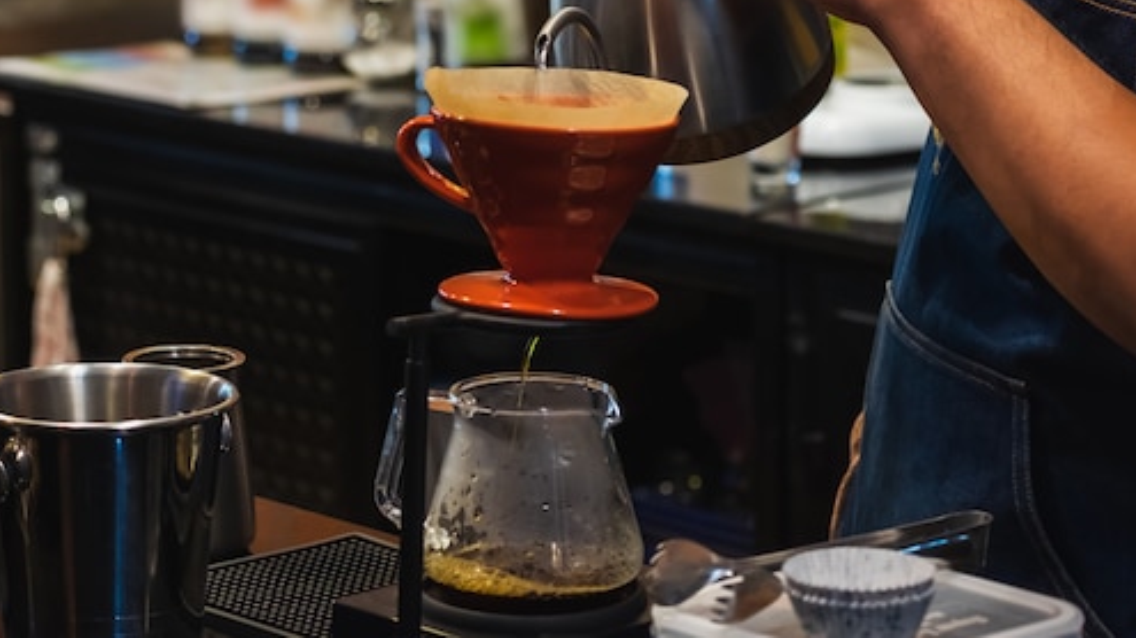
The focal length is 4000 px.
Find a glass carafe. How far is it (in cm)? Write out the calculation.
Location: (531, 496)
Endpoints: (526, 609), (538, 372)
Span in pixels = sqrt((538 - 526)^2 + (609 - 372)^2) = 237 px
Physical span: about 10.6 cm
Depth = focal length * physical span / span in pixels = 4000 * 10.6 / 237 = 178.9 cm
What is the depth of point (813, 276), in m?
2.738
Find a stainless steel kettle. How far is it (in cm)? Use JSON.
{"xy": [682, 3], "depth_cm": 204.3}
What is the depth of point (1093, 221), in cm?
183.4
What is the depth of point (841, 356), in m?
2.720
